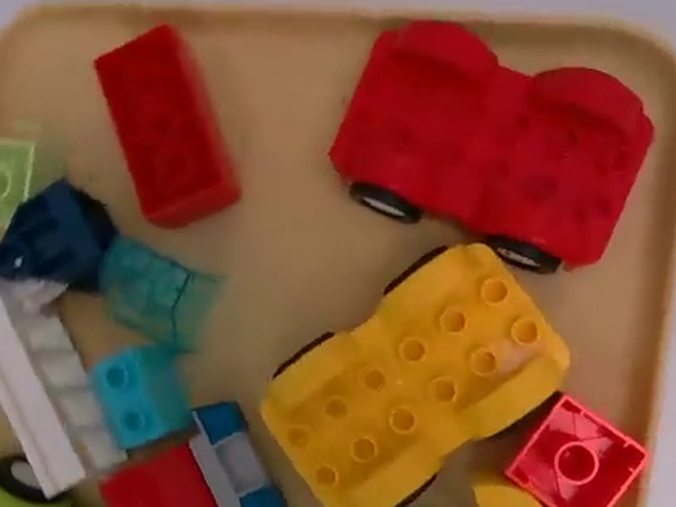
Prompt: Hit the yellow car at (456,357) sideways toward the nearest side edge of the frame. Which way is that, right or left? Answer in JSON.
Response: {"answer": "right"}

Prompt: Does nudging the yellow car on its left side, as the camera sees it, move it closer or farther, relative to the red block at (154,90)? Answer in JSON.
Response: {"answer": "farther"}

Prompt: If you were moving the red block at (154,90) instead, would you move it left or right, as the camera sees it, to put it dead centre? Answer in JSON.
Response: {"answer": "right"}

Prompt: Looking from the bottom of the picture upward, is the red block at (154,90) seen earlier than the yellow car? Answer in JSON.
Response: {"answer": "no"}

